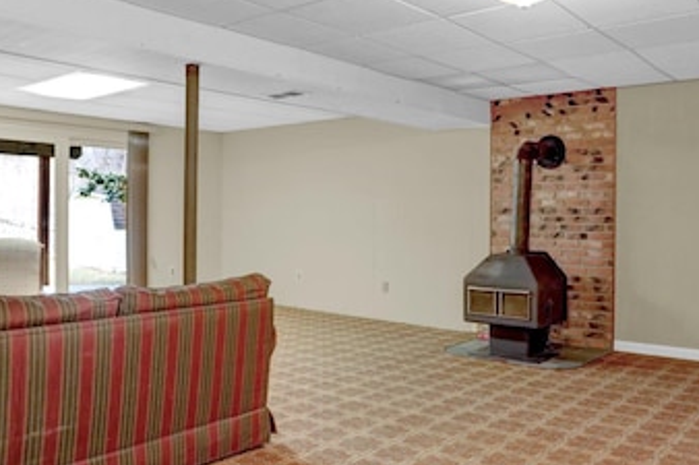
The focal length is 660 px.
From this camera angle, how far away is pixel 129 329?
298 cm

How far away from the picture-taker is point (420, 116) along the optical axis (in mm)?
6352

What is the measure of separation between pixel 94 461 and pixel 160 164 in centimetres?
676

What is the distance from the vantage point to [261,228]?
9.11m

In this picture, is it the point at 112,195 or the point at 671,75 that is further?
the point at 112,195

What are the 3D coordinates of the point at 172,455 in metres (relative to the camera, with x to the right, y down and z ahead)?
(-0.80, 1.02, 3.14)

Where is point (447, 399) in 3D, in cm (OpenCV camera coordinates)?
(66, 110, 435)

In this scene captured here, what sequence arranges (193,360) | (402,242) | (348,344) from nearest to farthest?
(193,360)
(348,344)
(402,242)

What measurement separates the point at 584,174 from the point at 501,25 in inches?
96.5

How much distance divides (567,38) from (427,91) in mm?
1769

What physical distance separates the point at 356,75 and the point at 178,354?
9.59 feet

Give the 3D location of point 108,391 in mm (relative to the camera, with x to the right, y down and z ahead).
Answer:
(-1011, 673, 2926)

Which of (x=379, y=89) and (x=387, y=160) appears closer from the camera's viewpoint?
(x=379, y=89)

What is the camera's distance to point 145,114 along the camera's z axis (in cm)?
798

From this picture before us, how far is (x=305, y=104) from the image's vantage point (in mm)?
6008

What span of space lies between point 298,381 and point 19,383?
2.47m

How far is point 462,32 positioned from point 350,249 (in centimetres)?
408

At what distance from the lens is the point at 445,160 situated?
7039 mm

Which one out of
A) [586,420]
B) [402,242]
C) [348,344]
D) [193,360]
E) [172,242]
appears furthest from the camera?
[172,242]

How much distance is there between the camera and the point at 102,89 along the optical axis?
6.37 m

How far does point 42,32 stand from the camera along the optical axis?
12.6 ft

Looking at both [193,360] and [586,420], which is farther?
[586,420]

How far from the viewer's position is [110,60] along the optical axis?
4524 mm
